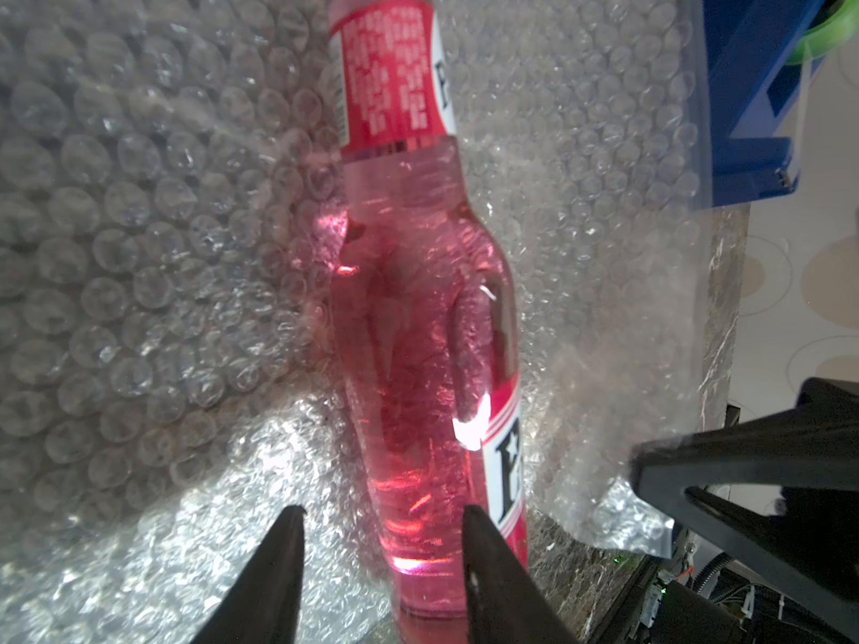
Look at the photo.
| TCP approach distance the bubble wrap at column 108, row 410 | 1.0 cm |
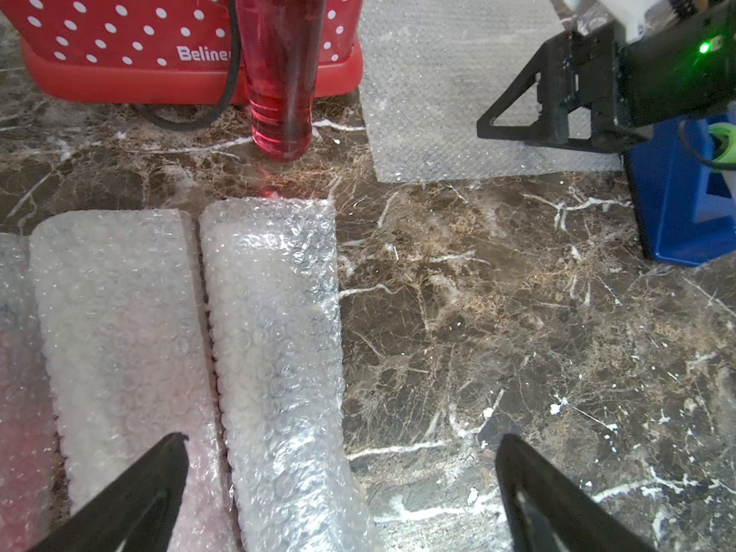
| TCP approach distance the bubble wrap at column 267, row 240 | 12.7 cm |
